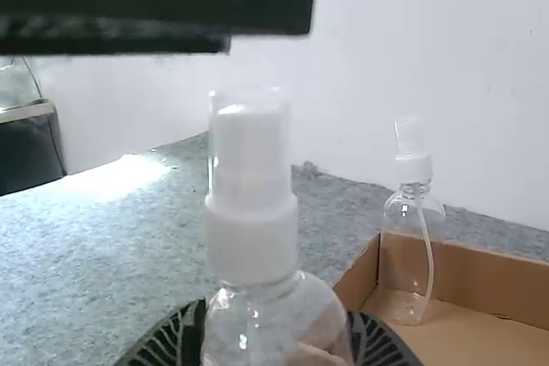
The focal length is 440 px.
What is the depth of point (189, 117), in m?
0.747
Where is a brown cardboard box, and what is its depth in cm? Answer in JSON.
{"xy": [503, 343], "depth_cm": 29.5}
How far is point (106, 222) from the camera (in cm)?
48.2
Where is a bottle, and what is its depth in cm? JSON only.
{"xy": [413, 213], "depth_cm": 29.8}
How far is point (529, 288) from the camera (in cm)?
29.7
